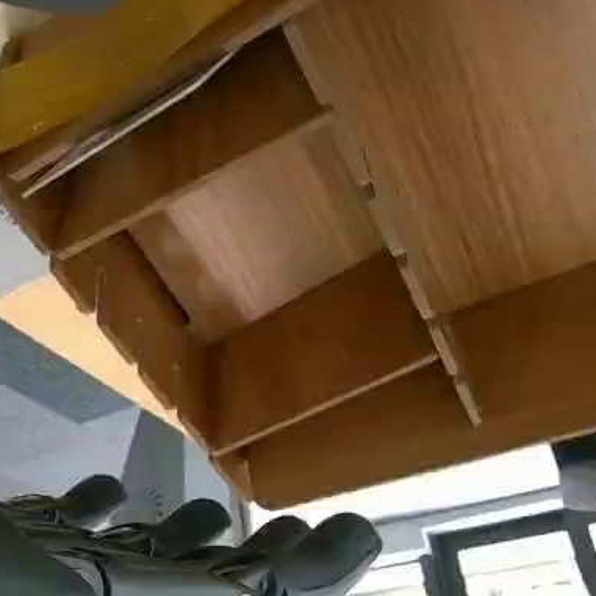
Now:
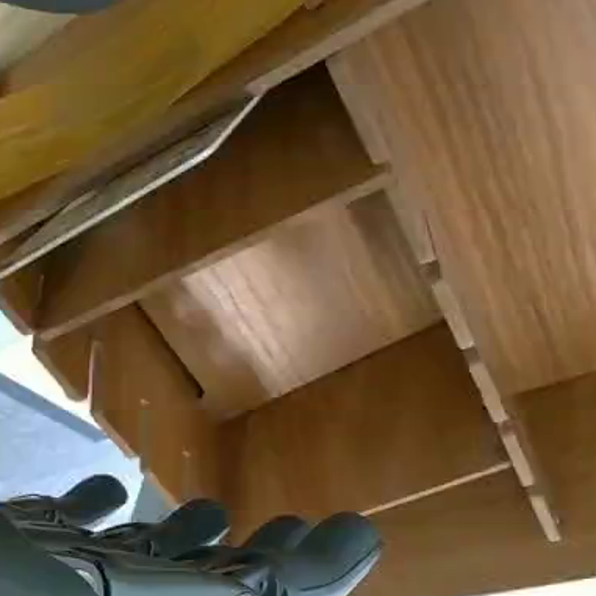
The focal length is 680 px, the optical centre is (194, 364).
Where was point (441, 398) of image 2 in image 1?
[385, 309]
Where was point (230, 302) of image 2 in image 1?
[211, 237]
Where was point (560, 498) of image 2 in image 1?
[484, 391]
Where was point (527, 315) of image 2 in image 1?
[455, 241]
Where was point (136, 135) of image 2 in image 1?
[137, 85]
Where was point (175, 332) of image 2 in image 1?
[165, 265]
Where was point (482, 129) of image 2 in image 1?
[410, 84]
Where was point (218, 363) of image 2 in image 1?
[201, 292]
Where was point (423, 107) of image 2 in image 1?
[363, 66]
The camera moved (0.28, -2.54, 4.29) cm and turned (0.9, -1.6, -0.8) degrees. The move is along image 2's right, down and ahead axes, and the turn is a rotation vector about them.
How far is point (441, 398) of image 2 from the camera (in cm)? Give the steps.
Same point in image 1: (385, 309)
Lens distortion: small
With the camera's turn undone = (385, 309) rotated by (-0.9, 1.6, 0.8) degrees = (406, 322)
Parallax in y = 322 - 398 = -76 px
Pixels from centre = 322 - 364 = -42 px
Depth = (focal length · move down - pixels from centre · move ahead) / parallax = (680 · (-2.54) - (-42) · 4.29) / (-76) = (-1727.2 - (-180.18)) / (-76) = -1547.02 / (-76) = 20.4 cm
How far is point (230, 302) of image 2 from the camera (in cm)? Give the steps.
Same point in image 1: (211, 237)
Lens distortion: small
With the camera's turn undone = (211, 237) rotated by (-0.9, 1.6, 0.8) degrees = (232, 248)
Parallax in y = 248 - 302 = -54 px
Pixels from centre = 248 - 364 = -116 px
Depth = (focal length · move down - pixels from centre · move ahead) / parallax = (680 · (-2.54) - (-116) · 4.29) / (-54) = (-1727.2 - (-497.64)) / (-54) = -1229.56 / (-54) = 22.8 cm
